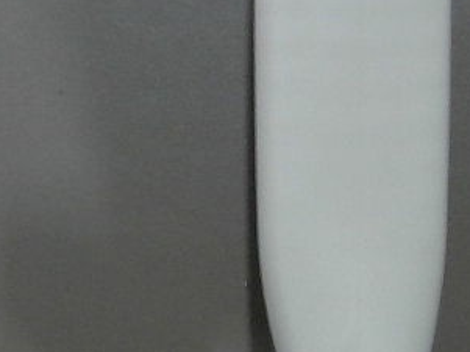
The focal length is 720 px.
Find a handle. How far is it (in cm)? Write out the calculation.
Position in the image: (353, 100)
Edges: (256, 161), (448, 161)
Size in the image = 448 - 256 = 192 px
Actual size ~ 4.3 cm
Depth = focal length * actual size / size in the image = 720 * 4.3 / 192 = 16.1 cm
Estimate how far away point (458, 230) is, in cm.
19.9
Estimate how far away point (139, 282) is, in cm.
19.9
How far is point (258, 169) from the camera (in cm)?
16.4
